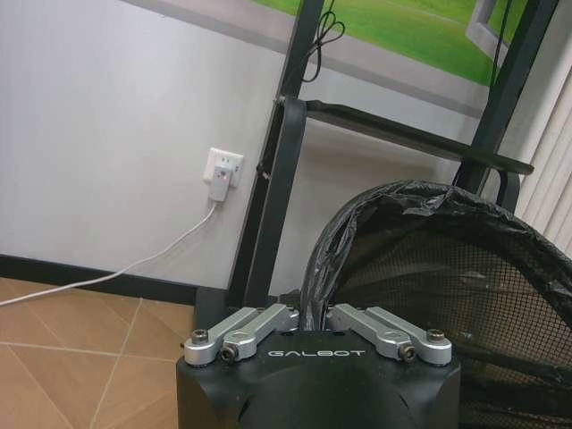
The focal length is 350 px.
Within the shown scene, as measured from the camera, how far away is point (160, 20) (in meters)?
0.764

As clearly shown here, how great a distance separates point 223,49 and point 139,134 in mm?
277

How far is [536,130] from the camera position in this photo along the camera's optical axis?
0.851 m

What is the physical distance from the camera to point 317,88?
86.8 centimetres

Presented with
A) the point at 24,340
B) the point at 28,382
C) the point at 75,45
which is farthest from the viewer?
the point at 75,45

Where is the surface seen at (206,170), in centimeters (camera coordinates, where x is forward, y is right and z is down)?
(86.9, -20.2, -12.0)

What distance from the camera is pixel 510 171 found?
0.734 metres

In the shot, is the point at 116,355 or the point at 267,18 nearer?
the point at 116,355

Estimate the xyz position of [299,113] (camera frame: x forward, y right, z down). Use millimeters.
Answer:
(633, 22, -188)

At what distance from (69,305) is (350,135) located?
2.634 feet

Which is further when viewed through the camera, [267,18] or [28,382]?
[267,18]

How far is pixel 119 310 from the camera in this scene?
2.817ft

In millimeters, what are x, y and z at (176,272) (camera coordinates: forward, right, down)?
(936, -296, 142)

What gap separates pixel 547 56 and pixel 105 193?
1.131 meters

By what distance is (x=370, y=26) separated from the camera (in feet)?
2.768

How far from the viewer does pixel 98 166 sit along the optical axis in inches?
32.62

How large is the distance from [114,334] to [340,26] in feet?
2.879

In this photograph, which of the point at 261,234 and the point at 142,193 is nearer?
the point at 261,234

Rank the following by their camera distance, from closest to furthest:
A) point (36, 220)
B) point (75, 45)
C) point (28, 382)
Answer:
1. point (28, 382)
2. point (75, 45)
3. point (36, 220)

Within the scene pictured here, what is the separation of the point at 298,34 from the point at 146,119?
394mm

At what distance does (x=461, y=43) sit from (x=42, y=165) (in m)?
1.067

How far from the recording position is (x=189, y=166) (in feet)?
2.834

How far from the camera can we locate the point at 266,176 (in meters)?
0.750
